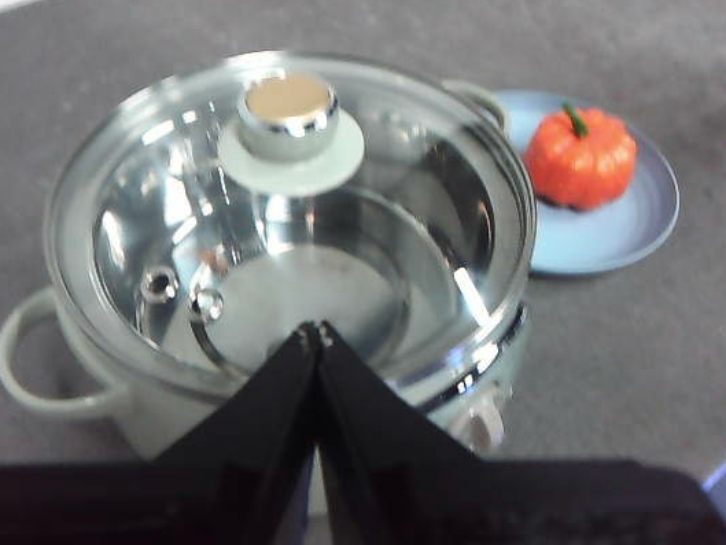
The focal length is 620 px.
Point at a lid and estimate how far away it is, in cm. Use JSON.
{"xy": [269, 191], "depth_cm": 27.5}
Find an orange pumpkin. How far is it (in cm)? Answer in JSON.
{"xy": [581, 154], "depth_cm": 45.7}
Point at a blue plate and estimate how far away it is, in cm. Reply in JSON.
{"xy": [611, 236], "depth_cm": 46.9}
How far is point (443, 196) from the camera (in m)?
0.374
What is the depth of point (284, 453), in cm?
8.9
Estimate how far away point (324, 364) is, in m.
0.109
